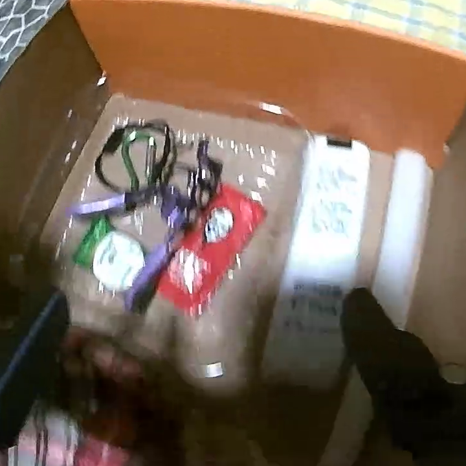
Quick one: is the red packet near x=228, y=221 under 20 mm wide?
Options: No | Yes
No
